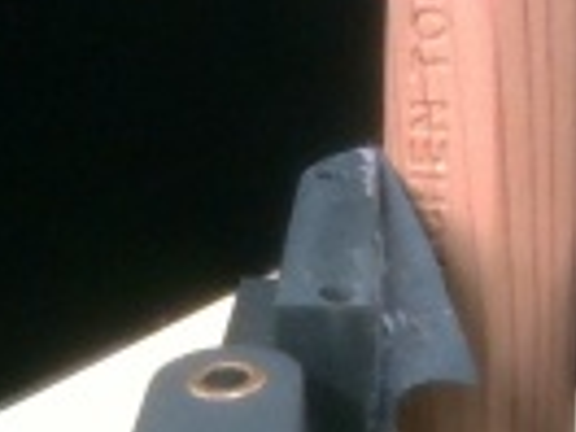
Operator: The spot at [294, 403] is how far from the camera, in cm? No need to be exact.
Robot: 7 cm from the camera.
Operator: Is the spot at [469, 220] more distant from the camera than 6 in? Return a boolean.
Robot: false
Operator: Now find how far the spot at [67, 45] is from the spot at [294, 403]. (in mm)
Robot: I get 1312 mm.
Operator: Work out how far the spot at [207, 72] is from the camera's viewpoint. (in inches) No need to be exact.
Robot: I'd estimate 57 in.
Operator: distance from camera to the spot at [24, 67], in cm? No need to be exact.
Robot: It's 130 cm away.
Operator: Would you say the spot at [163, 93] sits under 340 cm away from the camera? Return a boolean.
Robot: true
